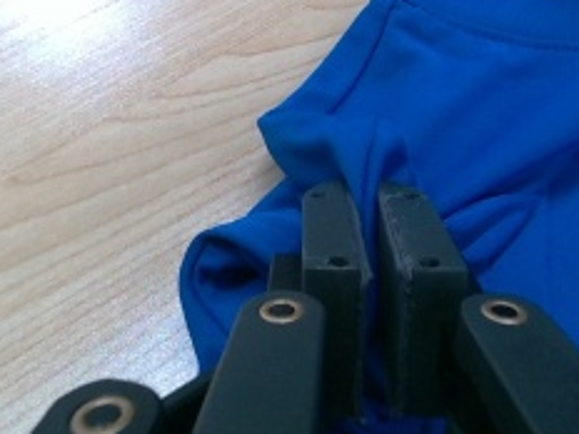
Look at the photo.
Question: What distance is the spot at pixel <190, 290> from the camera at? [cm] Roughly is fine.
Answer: around 10cm

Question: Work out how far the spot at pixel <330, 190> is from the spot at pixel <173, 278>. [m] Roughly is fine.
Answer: around 0.04m

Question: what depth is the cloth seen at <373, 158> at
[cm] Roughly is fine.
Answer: around 10cm

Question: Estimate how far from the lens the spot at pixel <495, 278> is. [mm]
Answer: around 97mm

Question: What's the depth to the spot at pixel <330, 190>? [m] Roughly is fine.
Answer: around 0.10m

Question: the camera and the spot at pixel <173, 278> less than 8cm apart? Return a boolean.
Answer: false

